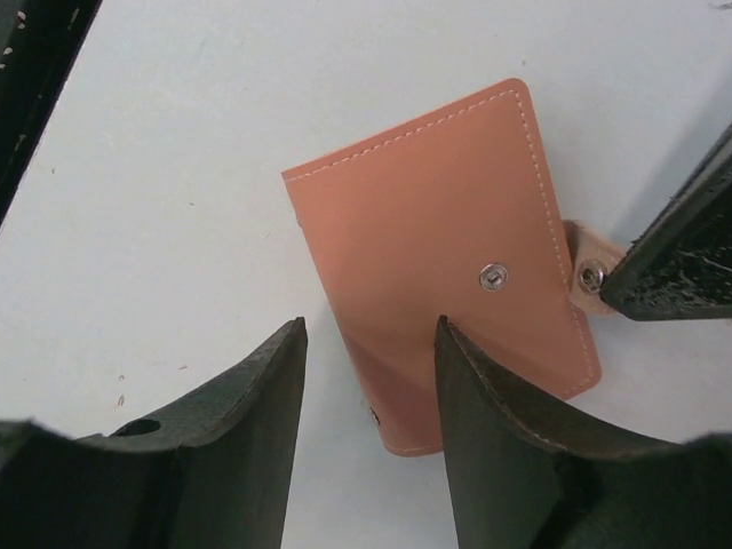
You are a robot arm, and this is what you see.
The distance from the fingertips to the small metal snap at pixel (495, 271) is 42 mm.
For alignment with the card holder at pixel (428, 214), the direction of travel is right.
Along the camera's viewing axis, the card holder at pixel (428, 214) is 141 mm out.
